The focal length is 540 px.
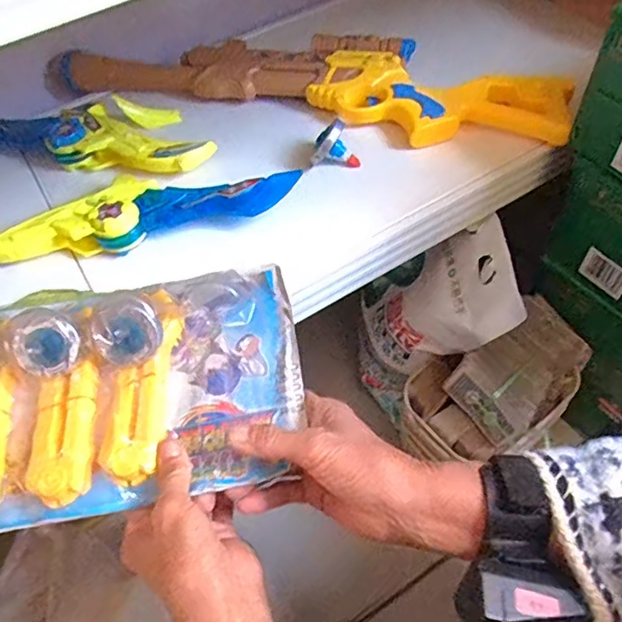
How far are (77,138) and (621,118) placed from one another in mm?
498

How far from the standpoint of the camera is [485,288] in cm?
53.2

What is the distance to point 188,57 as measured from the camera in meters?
0.62

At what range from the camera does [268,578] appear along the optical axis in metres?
0.56

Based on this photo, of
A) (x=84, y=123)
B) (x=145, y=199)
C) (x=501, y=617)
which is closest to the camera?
(x=501, y=617)

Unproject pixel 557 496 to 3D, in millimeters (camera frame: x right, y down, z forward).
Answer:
(134, 101, 294)

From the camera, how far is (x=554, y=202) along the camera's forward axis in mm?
538

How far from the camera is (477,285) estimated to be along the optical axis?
1.780 feet

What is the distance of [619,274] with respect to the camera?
0.52 metres

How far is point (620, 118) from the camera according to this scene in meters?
0.45

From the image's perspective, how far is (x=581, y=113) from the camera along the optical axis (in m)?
0.47

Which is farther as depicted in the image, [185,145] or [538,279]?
[538,279]

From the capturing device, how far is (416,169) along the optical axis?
21.80 inches

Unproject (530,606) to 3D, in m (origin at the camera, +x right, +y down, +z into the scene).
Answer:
(0.110, 0.148, 0.272)

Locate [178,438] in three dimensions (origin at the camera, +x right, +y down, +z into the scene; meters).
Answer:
(-0.091, 0.087, 0.371)

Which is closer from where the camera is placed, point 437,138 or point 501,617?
point 501,617

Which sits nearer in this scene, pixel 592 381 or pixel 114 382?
pixel 114 382

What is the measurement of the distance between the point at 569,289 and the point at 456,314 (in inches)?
5.19

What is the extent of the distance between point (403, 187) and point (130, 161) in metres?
0.28

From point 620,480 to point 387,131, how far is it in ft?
1.27

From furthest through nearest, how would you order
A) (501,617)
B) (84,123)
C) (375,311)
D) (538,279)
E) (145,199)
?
(375,311)
(538,279)
(84,123)
(145,199)
(501,617)

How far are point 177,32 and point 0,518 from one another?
59.5cm

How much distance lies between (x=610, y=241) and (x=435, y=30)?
0.49 meters
